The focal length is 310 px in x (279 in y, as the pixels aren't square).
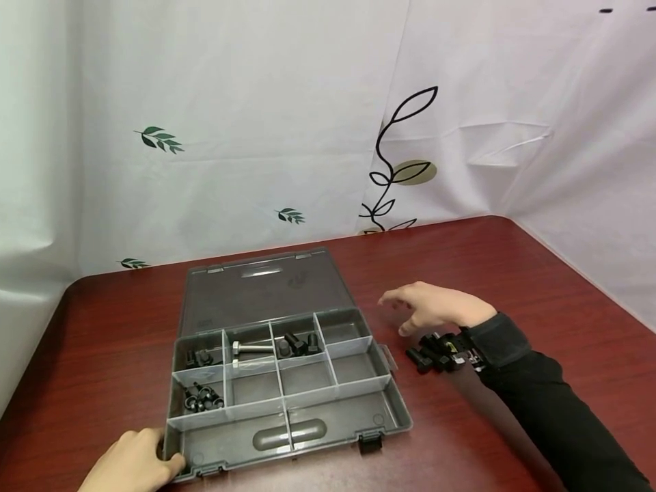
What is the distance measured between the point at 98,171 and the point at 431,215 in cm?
66.0

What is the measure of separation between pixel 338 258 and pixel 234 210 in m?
0.256

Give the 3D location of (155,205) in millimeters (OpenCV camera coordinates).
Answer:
(-313, -81, 539)

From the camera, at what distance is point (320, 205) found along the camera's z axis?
2.113 ft

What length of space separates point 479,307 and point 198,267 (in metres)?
0.504

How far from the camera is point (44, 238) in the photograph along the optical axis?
42.7 cm

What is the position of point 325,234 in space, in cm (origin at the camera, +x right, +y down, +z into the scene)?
(-0.7, -3.0, 71.1)

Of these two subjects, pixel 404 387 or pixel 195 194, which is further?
pixel 195 194

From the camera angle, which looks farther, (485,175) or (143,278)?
(485,175)

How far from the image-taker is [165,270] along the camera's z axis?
0.640 meters

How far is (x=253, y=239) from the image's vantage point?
66.2 centimetres

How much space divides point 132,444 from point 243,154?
0.459 m

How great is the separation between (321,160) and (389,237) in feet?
0.946

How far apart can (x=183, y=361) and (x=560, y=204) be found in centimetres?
76.0

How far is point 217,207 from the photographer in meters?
0.577

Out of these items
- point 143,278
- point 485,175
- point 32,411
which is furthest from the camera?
point 485,175

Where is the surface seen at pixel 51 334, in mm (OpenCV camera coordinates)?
(-493, 177, 510)

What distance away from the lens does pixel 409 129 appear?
1.845ft

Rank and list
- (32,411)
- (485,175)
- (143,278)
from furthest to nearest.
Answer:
1. (485,175)
2. (143,278)
3. (32,411)

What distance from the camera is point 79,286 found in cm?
60.5

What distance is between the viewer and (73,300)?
0.575 metres

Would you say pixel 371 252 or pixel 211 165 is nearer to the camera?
pixel 211 165

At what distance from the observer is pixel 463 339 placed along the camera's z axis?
1.329ft
